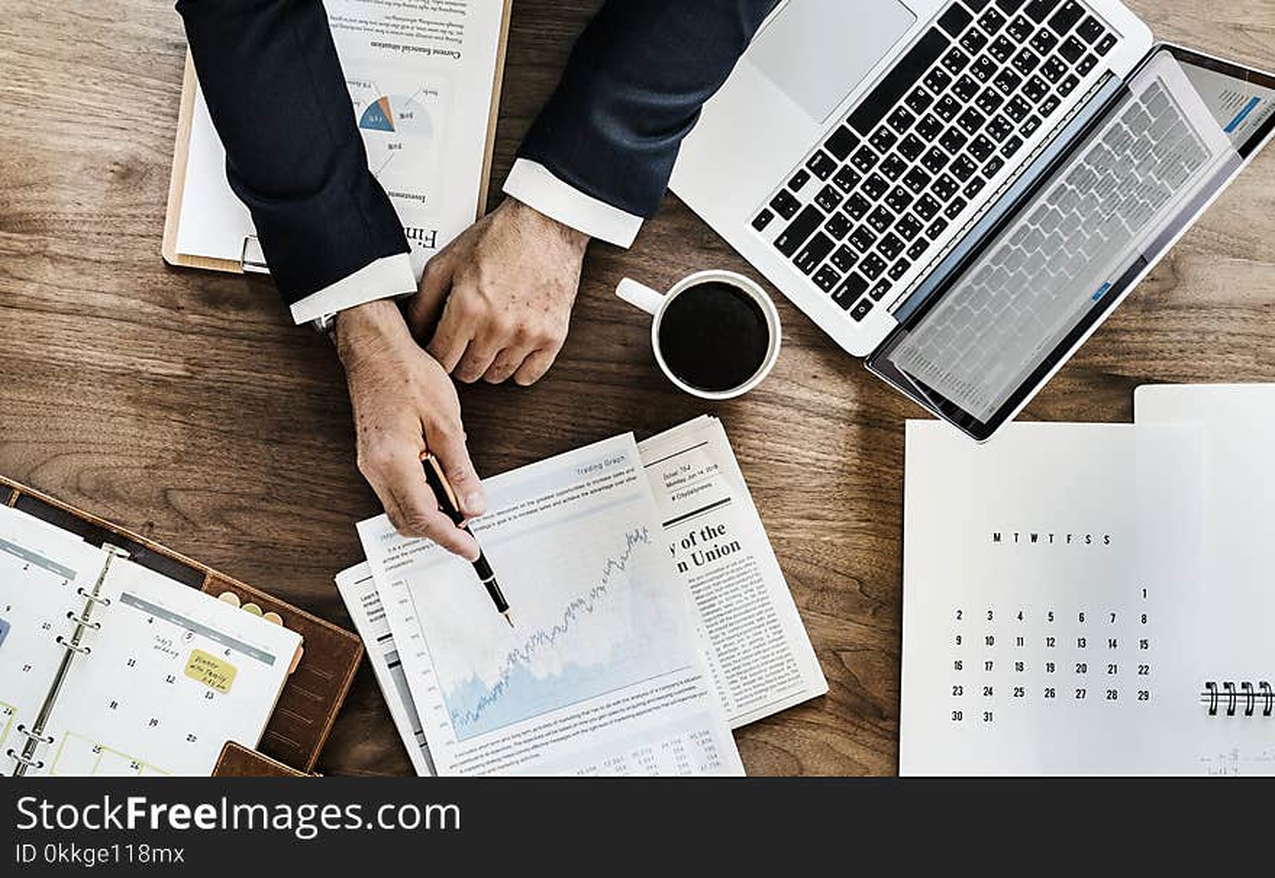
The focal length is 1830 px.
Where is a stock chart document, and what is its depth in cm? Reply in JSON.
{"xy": [562, 635], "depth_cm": 128.5}
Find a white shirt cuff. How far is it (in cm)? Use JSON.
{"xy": [570, 205], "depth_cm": 125.2}
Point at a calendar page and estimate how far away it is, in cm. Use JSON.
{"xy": [1051, 599], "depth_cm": 129.2}
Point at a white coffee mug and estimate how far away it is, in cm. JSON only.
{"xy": [684, 284], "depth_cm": 125.4}
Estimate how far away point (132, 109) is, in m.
1.301
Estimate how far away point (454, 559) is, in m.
1.284
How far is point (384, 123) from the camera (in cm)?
129.0
